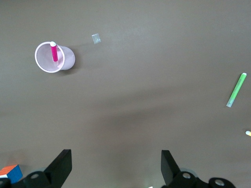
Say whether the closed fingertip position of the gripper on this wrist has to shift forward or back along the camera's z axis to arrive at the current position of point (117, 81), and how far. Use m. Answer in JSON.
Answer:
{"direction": "forward", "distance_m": 0.395}

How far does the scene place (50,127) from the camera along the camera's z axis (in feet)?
1.985

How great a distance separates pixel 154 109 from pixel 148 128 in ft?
0.251

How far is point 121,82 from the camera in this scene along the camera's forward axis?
1.836 ft

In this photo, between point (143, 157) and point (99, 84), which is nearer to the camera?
point (99, 84)

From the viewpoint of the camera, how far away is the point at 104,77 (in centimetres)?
55.7

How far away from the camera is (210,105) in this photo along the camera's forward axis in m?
0.571

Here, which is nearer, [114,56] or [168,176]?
[168,176]

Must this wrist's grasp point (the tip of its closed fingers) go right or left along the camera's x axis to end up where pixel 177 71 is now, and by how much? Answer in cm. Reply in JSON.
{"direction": "right", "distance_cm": 19.1}

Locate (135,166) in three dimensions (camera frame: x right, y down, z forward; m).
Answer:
(0.035, 0.296, 0.635)

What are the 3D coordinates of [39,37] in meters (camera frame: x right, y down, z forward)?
(-0.306, -0.204, 0.531)

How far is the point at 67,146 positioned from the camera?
2.040 feet

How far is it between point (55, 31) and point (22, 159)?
54.6 centimetres

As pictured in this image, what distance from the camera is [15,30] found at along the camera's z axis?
0.527m

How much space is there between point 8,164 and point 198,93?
833 millimetres

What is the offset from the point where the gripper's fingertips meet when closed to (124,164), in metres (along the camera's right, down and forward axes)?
(-0.001, 0.226, 0.470)

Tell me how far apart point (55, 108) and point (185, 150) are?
1.792ft

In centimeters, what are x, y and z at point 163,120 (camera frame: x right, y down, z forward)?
(14.3, 9.7, 58.9)

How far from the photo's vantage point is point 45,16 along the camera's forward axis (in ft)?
1.690

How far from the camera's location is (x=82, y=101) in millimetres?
579

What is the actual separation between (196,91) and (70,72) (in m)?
0.470

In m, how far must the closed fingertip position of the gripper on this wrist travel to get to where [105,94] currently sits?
0.418

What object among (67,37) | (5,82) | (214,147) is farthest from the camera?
(214,147)

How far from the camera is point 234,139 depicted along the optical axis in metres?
0.599

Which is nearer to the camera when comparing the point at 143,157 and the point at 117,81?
the point at 117,81

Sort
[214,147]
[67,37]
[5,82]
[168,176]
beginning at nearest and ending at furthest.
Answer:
1. [168,176]
2. [67,37]
3. [5,82]
4. [214,147]

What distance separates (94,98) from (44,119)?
8.70 inches
